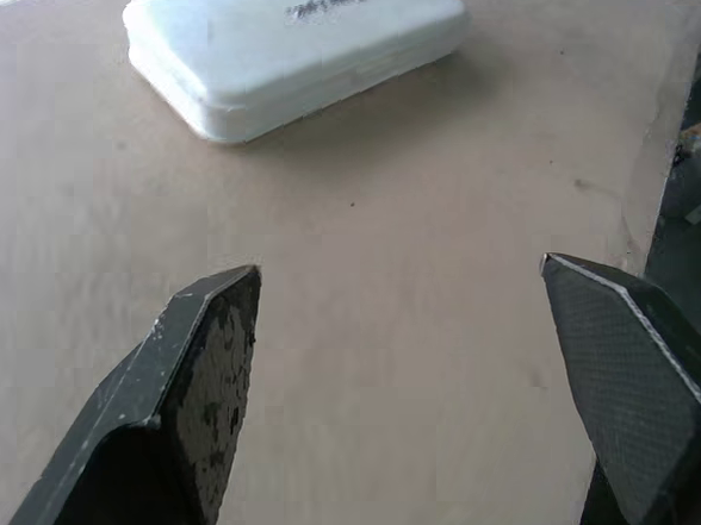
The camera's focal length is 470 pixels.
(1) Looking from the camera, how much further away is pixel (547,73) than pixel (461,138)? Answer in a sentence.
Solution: Subtracting the depth of pixel (461,138) from that of pixel (547,73) gives 5.7cm.
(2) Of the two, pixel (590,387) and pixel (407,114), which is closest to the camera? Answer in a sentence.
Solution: Of pixel (590,387) and pixel (407,114), the camera is closer to pixel (590,387).
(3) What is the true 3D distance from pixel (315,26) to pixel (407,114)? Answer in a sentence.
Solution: Going straight from pixel (315,26) to pixel (407,114) covers 6.5cm.
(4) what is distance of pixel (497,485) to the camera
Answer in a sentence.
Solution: Measured from the camera, pixel (497,485) is 15.6cm away.
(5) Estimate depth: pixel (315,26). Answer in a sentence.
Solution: Measured from the camera, pixel (315,26) is 24.0cm away.
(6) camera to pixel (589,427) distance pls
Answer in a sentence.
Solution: Pixel (589,427) lies at roughly 8.3cm from the camera.
